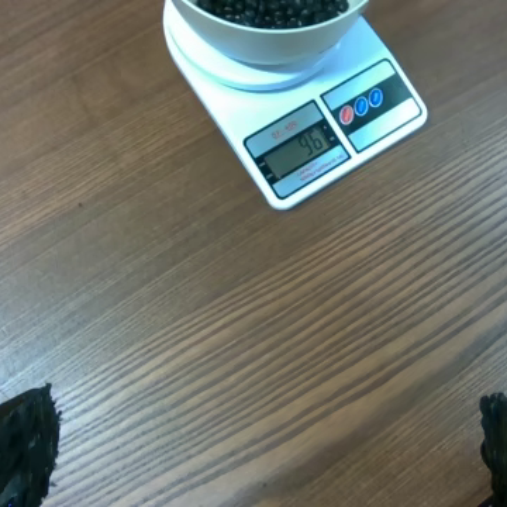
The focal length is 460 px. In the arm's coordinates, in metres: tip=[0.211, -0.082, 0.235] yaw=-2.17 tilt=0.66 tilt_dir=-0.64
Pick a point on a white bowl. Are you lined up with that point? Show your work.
White bowl: pixel (261, 47)
Going straight down, the gripper lands at: (266, 368)
Gap right in the image ≈ -0.008 m
Gap up in the image ≈ 0.204 m
Image right, in the arm's axes = (cos(yaw), sin(yaw)) = (cos(-2.17), sin(-2.17)) = (-0.564, -0.826)
Image up, in the arm's axes = (-sin(yaw), cos(yaw)) = (0.826, -0.564)
Move = gap right * image right + gap up * image up = -0.008 * (-0.564, -0.826) + 0.204 * (0.826, -0.564) = (0.173, -0.108) m
New position = tip + move = (0.211, -0.082) + (0.173, -0.108) = (0.384, -0.190) m
Length of the move = sqrt(0.173^2 + (-0.108)^2) = 0.204 m
Lined up (within 0.02 m)? 0.204 >= 0.02, so no
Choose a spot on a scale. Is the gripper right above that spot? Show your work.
Scale: pixel (311, 114)
Going straight down, the gripper lands at: (266, 368)
Gap right in the image ≈ 0.030 m
Gap up in the image ≈ 0.191 m
Image right, in the arm's axes = (cos(yaw), sin(yaw)) = (cos(-2.17), sin(-2.17)) = (-0.564, -0.826)
Image up, in the arm's axes = (-sin(yaw), cos(yaw)) = (0.826, -0.564)
Move = gap right * image right + gap up * image up = 0.030 * (-0.564, -0.826) + 0.191 * (0.826, -0.564) = (0.141, -0.133) m
New position = tip + move = (0.211, -0.082) + (0.141, -0.133) = (0.352, -0.215) m
Length of the move = sqrt(0.141^2 + (-0.133)^2) = 0.194 m
Lined up (within 0.02 m)? 0.194 >= 0.02, so no
